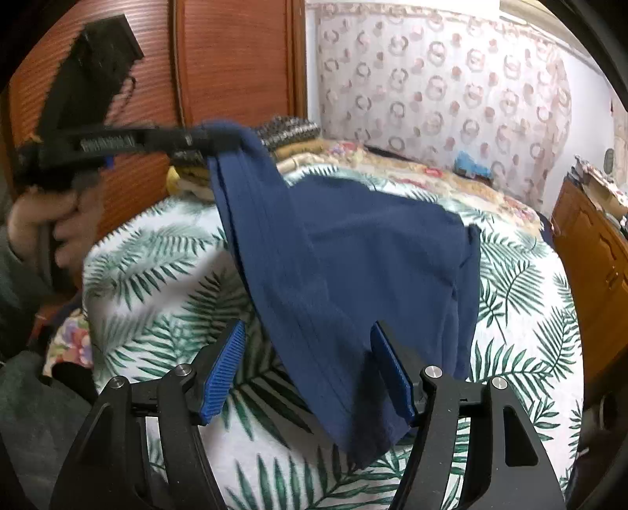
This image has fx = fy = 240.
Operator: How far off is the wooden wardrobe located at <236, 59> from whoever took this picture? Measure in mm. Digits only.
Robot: 771
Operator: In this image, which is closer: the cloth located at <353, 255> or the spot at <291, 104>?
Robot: cloth located at <353, 255>
